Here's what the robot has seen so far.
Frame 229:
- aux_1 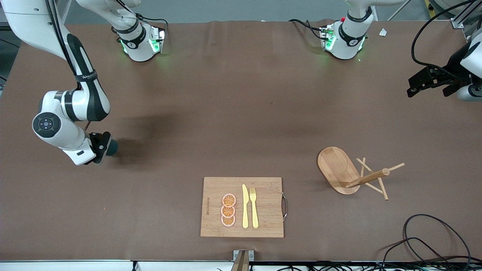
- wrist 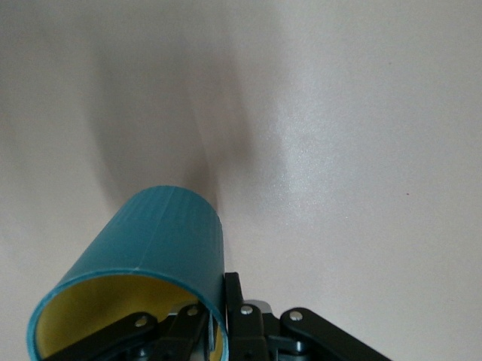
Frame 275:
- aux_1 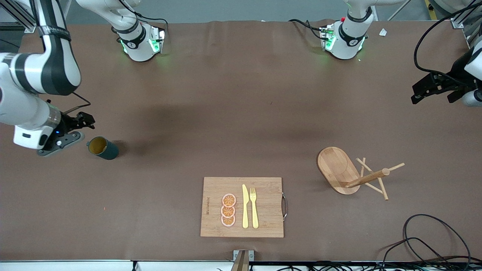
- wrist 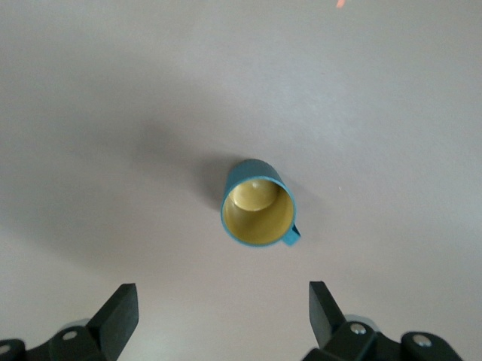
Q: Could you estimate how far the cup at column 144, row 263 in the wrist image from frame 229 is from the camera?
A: 109 mm
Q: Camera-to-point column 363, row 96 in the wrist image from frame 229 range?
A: 200 mm
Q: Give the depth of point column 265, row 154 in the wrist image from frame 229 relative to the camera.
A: 214 mm
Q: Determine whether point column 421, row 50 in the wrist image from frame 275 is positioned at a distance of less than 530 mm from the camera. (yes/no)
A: yes
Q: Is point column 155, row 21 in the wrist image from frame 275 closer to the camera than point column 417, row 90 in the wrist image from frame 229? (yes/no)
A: no
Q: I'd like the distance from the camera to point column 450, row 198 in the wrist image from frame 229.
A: 221 mm
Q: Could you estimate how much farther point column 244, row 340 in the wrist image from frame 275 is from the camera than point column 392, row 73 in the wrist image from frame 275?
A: 115 mm
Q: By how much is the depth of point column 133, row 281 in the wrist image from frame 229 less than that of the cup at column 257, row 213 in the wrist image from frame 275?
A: 212 mm
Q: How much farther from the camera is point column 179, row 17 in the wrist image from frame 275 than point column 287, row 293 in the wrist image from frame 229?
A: 88 mm
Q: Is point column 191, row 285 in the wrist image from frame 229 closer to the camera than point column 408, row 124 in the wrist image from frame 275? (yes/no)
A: yes
